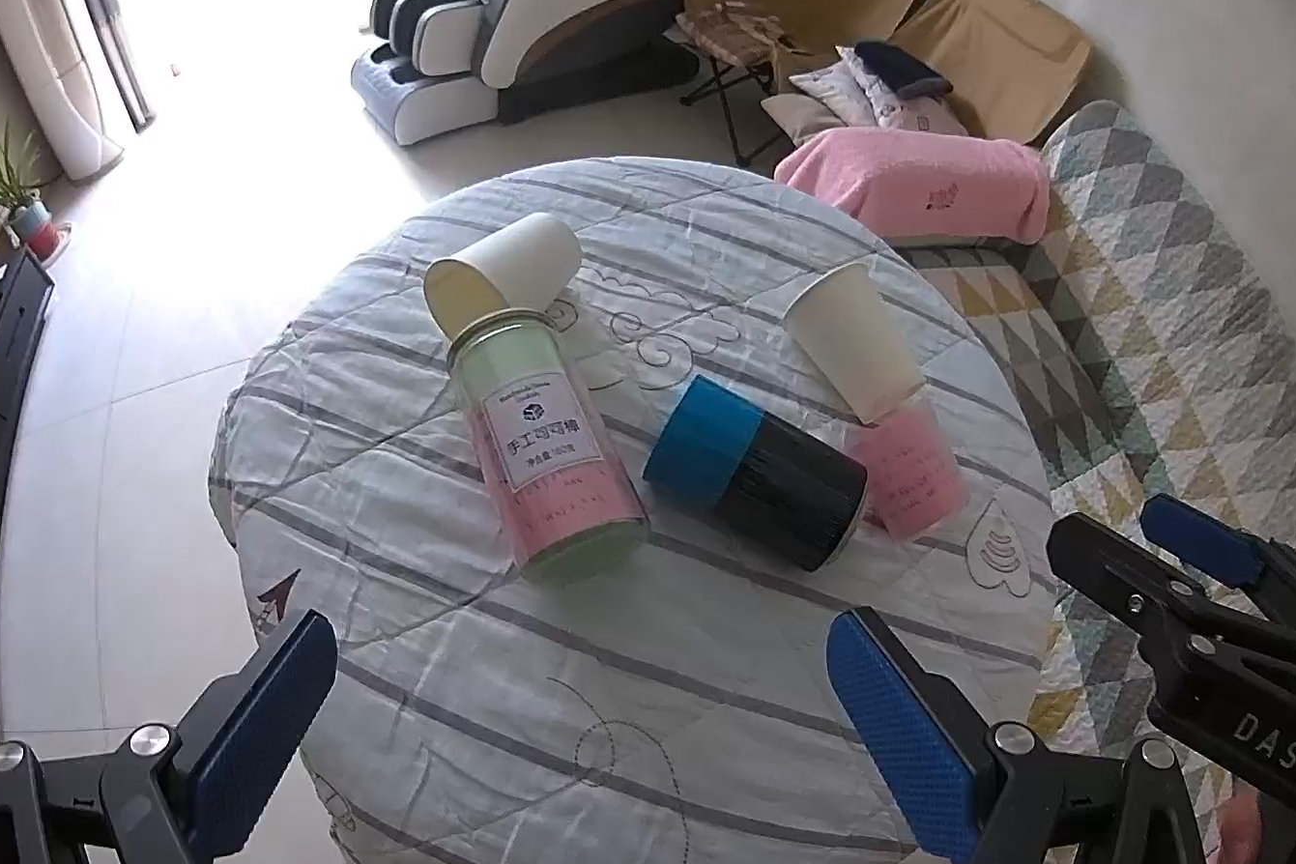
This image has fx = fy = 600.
the white paper cup at (523,265) observed depth: 13.3 inches.
length estimate for the white paper cup at (523,265): 4.1 inches.
